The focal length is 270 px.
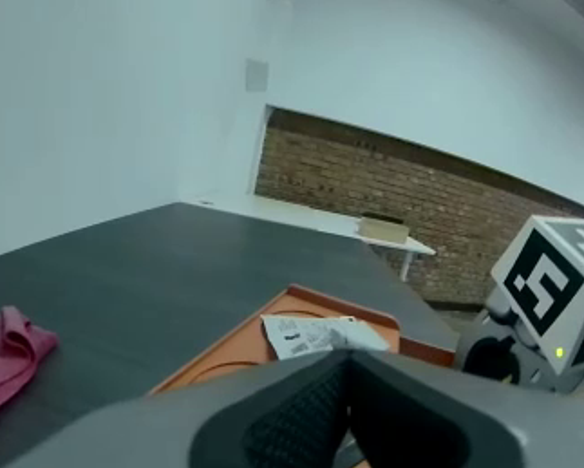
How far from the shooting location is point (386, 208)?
1967mm

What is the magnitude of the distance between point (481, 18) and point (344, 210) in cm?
195.1

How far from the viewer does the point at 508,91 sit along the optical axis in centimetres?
160.0

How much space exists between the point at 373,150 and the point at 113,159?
5.481 feet

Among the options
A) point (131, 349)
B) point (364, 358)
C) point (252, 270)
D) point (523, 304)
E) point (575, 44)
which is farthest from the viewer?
point (575, 44)

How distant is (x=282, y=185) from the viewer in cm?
192.8

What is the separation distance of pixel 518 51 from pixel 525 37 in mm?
204

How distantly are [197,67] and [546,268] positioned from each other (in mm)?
1135

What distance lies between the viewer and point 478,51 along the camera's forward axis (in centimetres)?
154.1

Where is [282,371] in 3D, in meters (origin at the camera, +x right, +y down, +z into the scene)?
(-0.004, 0.047, 0.090)

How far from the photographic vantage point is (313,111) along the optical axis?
1.688m

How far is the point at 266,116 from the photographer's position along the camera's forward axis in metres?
1.781

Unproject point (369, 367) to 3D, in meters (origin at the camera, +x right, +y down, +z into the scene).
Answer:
(0.026, 0.049, 0.090)

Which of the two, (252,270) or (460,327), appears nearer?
(252,270)

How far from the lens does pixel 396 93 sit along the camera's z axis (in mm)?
1645

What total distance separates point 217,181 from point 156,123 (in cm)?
80.5

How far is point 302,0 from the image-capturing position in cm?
150.2

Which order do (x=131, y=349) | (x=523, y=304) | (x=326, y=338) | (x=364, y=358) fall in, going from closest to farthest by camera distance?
(x=364, y=358)
(x=523, y=304)
(x=326, y=338)
(x=131, y=349)

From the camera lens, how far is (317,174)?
1913 mm

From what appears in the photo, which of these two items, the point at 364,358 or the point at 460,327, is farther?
the point at 460,327

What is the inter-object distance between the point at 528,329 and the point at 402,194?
1955 millimetres

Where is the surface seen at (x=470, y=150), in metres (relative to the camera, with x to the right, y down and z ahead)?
(1.335, -0.636, 1.727)
